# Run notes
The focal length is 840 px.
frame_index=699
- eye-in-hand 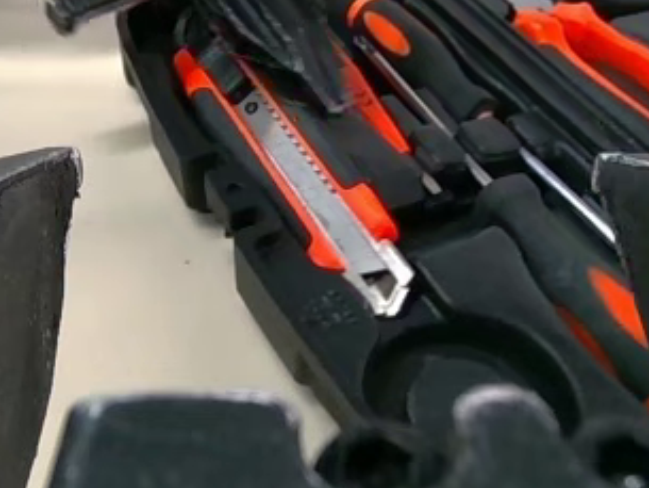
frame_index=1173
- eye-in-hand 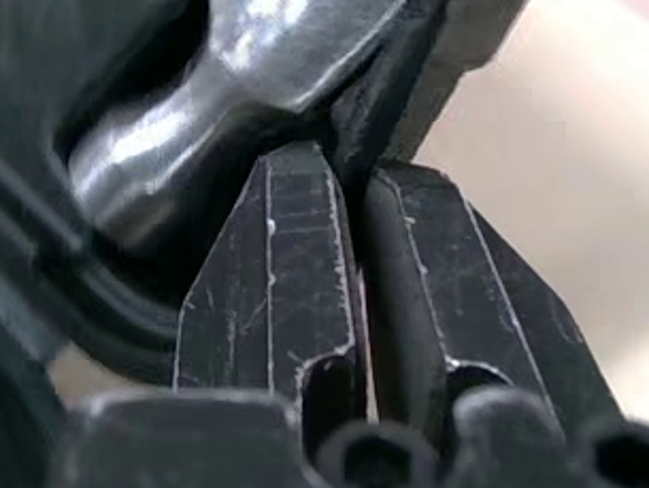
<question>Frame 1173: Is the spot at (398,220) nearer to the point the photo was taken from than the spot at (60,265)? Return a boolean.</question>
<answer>true</answer>
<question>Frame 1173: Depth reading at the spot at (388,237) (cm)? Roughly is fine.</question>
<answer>9 cm</answer>
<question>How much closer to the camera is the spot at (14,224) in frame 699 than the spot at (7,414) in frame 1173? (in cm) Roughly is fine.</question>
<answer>5 cm</answer>
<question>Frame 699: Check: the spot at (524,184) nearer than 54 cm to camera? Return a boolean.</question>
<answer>true</answer>
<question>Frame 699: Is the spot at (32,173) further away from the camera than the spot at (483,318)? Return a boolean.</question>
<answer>false</answer>
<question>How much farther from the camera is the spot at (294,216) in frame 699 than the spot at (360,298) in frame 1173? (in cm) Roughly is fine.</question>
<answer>19 cm</answer>
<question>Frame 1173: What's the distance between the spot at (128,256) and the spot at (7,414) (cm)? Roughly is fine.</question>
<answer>3 cm</answer>
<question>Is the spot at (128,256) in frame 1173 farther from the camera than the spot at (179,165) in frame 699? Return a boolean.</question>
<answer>false</answer>
